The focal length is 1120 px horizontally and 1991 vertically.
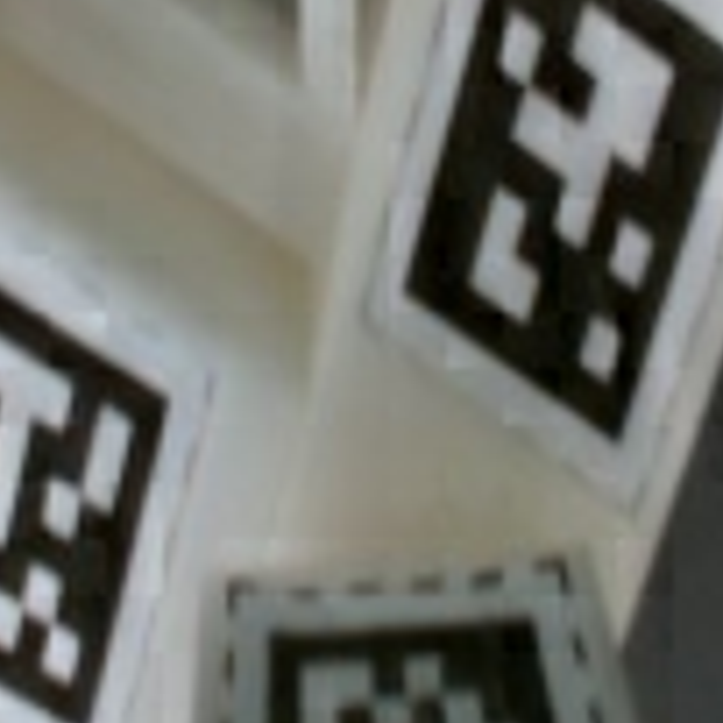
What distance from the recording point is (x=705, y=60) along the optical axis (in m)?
0.09

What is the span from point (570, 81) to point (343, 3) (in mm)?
20

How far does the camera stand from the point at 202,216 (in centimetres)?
9.9

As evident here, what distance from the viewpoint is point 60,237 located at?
3.65 inches

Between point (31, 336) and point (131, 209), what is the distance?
0.01 metres

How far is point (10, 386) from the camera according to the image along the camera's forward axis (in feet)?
0.31

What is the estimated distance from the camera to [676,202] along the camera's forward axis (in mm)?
94

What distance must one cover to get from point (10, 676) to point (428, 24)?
0.05 m

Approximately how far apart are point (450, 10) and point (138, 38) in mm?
28

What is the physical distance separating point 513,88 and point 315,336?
21 mm

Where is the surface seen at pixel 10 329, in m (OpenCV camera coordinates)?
(-0.030, -0.002, 0.094)

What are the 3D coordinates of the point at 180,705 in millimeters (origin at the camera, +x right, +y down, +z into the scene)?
(-17, 18, 103)

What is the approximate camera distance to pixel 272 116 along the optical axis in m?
0.10

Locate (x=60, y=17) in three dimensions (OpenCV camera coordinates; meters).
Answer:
(-0.026, -0.017, 0.097)

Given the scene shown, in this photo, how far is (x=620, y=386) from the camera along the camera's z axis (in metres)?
0.10

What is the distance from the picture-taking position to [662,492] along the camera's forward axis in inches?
3.92

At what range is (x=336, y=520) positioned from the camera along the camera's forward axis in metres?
0.10
